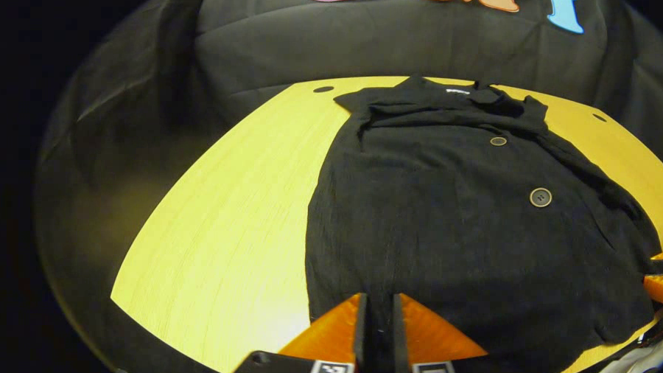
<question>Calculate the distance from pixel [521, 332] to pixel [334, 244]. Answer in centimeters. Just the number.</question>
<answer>14.6</answer>
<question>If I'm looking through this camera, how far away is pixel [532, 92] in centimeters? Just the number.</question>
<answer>43.3</answer>
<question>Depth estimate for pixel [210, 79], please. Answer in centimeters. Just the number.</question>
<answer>73.3</answer>
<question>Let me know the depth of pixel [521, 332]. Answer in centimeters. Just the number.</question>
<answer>7.5</answer>
